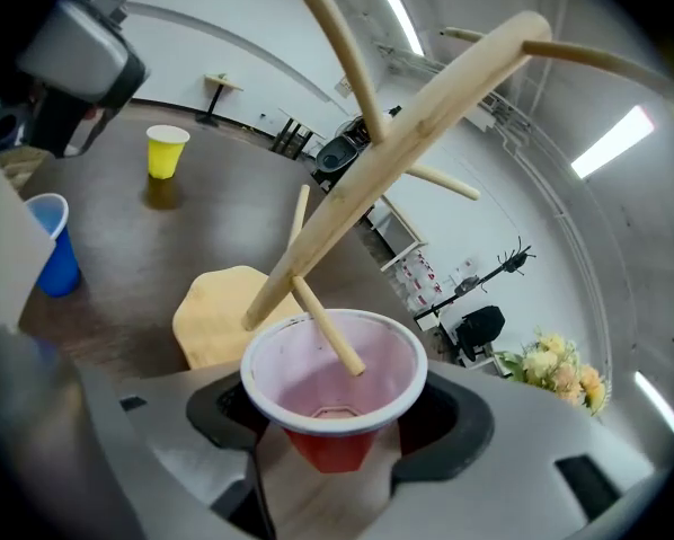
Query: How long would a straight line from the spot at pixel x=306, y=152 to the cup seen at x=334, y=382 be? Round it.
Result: 15 feet
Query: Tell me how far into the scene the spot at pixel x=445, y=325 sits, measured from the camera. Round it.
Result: 9 feet
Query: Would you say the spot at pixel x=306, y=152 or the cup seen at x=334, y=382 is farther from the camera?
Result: The spot at pixel x=306, y=152
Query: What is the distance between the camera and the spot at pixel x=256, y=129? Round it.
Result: 9 feet
